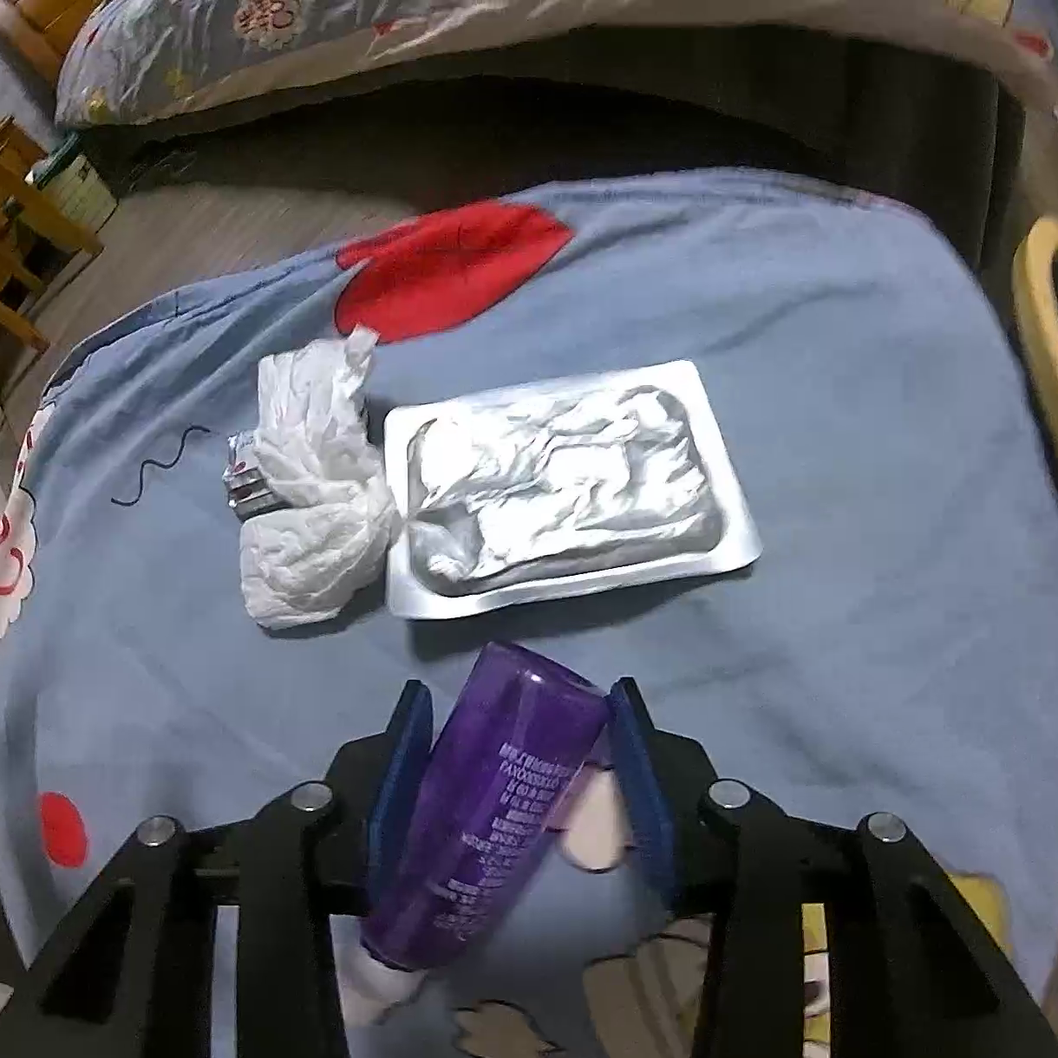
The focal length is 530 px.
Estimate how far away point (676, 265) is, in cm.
16.1
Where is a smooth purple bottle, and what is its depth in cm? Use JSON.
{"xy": [489, 807], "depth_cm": 10.2}
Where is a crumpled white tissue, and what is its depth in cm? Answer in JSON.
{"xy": [320, 486], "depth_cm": 14.8}
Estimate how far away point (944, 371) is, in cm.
13.1
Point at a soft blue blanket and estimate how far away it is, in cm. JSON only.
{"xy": [832, 417], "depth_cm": 14.0}
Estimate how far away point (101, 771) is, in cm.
15.9
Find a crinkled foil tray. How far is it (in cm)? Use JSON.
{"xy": [571, 491], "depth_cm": 13.6}
